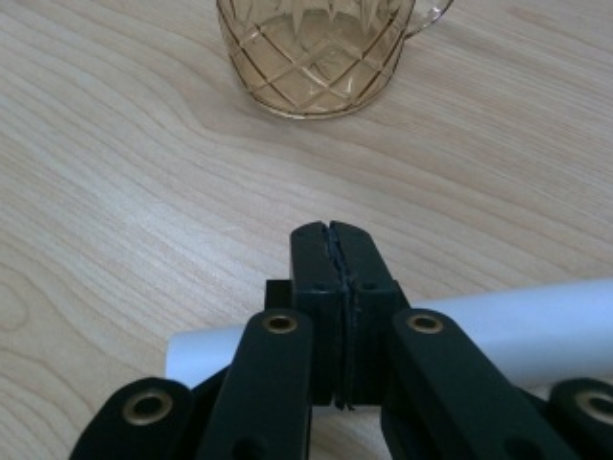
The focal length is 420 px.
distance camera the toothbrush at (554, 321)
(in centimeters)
Looks like 9.1 cm.

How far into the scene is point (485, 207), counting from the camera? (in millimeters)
145 mm.

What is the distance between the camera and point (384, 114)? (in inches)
6.5 in from the camera.

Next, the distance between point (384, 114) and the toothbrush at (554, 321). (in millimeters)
I get 102 mm.

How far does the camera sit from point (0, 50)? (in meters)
0.189 m or so.

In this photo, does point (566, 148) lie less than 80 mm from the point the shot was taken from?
No.

